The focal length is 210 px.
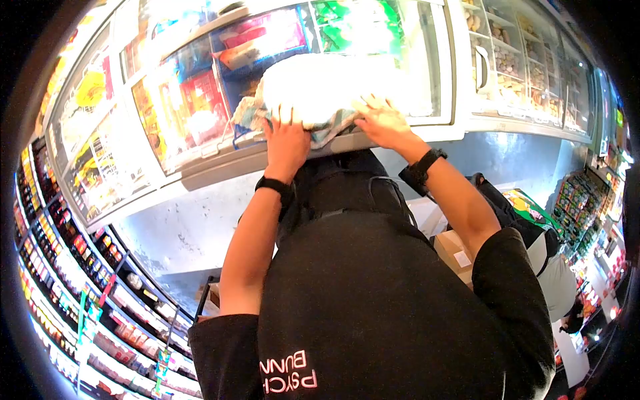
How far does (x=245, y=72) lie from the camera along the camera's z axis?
17.81 inches

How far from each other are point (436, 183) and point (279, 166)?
0.28 m

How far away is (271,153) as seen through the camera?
39.5 cm

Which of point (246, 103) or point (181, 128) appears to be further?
point (181, 128)

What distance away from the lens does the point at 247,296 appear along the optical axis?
240 millimetres

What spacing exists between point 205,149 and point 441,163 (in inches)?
22.84

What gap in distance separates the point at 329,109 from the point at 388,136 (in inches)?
5.60

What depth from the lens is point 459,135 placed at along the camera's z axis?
45.9 centimetres

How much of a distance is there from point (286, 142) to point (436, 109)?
396mm

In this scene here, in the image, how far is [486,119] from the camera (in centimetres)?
48.7

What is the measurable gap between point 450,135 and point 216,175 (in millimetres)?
650

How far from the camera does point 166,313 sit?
2.00 m

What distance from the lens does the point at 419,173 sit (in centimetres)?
33.0

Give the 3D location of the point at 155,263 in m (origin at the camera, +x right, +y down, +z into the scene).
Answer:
(-2.123, 0.604, 1.822)

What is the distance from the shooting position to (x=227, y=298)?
238mm

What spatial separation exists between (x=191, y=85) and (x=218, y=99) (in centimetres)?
12.9

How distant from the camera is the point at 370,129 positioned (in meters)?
0.38

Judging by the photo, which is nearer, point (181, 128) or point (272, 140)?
point (272, 140)

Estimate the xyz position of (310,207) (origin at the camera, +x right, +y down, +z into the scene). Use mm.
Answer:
(-31, -14, 390)

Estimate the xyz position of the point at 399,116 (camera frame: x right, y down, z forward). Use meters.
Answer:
(0.148, -0.199, 0.366)
